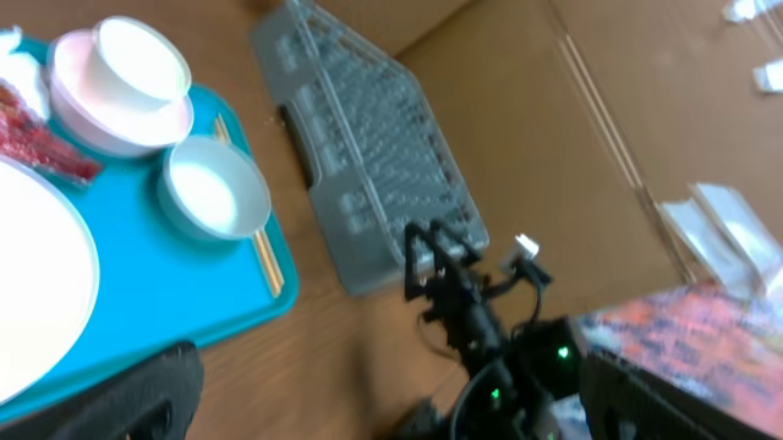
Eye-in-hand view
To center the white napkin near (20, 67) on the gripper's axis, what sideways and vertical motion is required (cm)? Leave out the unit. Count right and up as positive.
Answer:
[-31.4, 4.3]
